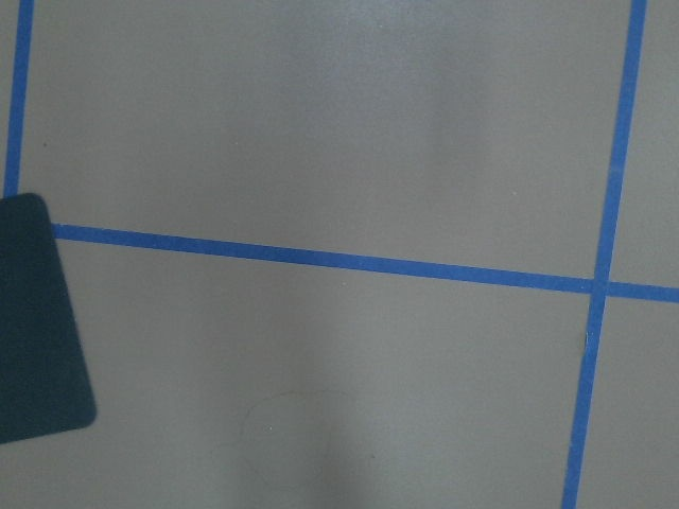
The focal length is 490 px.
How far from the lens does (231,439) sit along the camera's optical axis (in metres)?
0.338

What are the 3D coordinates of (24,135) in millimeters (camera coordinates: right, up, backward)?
(-211, 79, -327)

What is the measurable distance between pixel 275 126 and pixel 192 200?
0.075 metres

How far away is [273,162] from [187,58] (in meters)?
0.089

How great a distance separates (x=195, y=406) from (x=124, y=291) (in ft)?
0.305

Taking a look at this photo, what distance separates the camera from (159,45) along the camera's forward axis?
323 millimetres

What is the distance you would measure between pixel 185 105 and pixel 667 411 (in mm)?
389

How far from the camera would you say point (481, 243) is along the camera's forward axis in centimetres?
32.9

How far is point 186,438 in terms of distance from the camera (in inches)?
13.32

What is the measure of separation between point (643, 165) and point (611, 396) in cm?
15.8

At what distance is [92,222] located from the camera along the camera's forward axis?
0.330 meters

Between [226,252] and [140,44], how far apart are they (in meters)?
0.149

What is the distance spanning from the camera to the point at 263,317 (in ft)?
1.092

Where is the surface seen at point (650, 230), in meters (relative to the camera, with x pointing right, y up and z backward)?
(0.209, 0.015, -0.328)

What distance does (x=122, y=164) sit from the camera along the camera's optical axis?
0.328 m

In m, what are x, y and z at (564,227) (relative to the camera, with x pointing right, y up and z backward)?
(0.151, 0.017, -0.328)

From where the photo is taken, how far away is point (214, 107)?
0.325 m

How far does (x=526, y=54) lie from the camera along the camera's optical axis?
32.2cm
